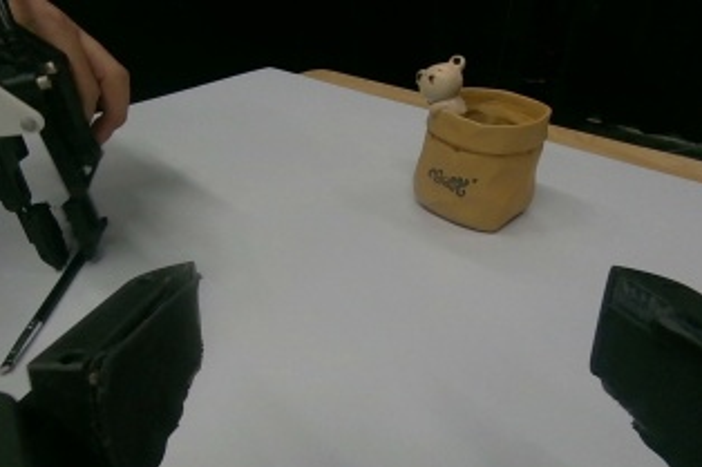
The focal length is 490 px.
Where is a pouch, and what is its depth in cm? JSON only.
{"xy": [479, 157], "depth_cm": 30.5}
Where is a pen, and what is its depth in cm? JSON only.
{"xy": [43, 313], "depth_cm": 27.7}
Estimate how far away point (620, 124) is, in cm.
201.5
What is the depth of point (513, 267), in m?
0.304
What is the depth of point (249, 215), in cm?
36.5
